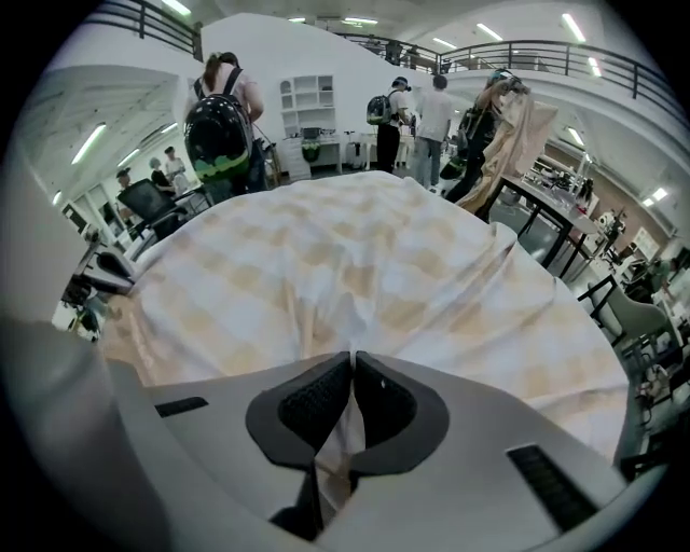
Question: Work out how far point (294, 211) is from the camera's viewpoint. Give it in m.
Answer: Roughly 0.260 meters

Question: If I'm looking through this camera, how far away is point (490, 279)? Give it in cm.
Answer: Roughly 15.7 centimeters

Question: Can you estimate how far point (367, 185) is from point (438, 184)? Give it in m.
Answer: Roughly 3.000 meters

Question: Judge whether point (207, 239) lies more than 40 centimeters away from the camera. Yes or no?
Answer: No

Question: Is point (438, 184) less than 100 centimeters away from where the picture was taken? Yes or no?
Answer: No

